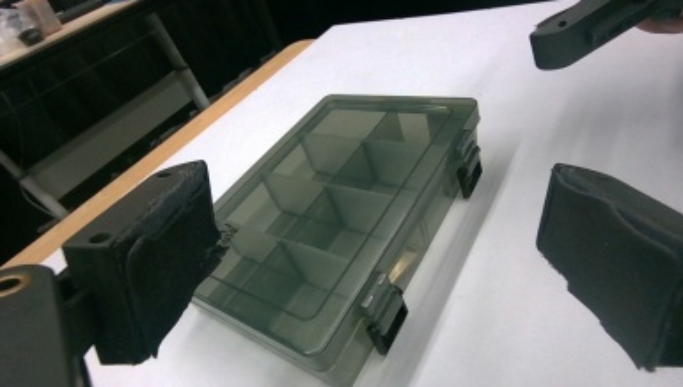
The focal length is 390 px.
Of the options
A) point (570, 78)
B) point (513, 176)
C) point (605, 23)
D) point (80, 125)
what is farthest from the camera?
point (80, 125)

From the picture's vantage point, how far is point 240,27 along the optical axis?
7.142 ft

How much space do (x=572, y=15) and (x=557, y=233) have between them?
4.37 inches

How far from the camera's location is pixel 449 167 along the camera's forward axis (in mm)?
236

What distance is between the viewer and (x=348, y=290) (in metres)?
0.178

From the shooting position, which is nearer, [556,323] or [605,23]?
[605,23]

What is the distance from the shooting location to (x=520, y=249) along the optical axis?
217mm

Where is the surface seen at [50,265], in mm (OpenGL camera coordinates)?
(-266, -66, -354)

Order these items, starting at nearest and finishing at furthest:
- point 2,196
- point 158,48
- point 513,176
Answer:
1. point 513,176
2. point 2,196
3. point 158,48

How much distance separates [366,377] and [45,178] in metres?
1.700

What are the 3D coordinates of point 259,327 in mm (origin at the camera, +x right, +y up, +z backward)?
(-37, -62, -177)

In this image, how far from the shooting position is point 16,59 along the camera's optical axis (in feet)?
3.000

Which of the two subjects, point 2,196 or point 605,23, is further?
point 2,196

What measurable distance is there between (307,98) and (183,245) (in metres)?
0.394

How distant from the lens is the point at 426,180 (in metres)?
0.216

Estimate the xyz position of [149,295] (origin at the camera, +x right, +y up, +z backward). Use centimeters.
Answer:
(-3.6, -1.9, -7.3)

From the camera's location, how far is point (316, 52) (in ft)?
1.880

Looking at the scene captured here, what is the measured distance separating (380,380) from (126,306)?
15.0 cm

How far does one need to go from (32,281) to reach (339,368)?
139 millimetres

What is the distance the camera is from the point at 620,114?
27.6 centimetres

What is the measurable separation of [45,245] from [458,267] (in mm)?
439

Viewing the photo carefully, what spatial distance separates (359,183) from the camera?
10.85 inches

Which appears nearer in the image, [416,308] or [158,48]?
[416,308]
